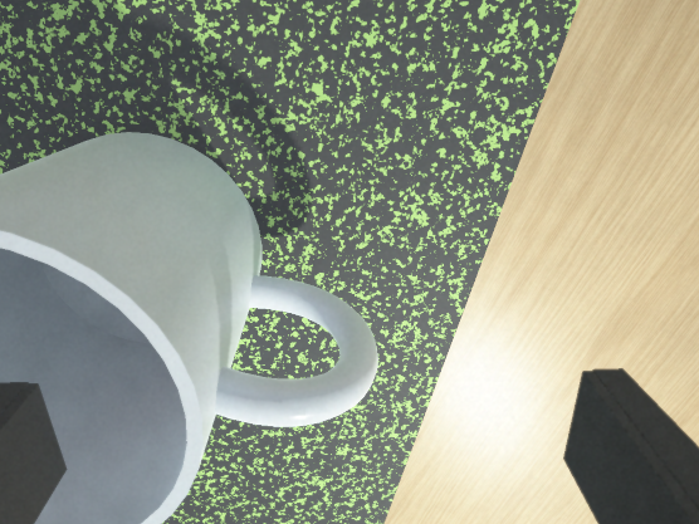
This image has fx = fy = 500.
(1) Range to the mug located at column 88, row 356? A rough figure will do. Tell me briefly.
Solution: Looks like 16 centimetres.
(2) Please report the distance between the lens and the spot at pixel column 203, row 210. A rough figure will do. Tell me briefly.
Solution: About 13 centimetres.
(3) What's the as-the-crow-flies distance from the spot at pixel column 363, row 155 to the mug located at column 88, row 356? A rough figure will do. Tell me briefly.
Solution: Roughly 11 centimetres in a straight line.
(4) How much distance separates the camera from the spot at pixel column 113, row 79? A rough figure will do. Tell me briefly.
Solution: Roughly 15 centimetres.
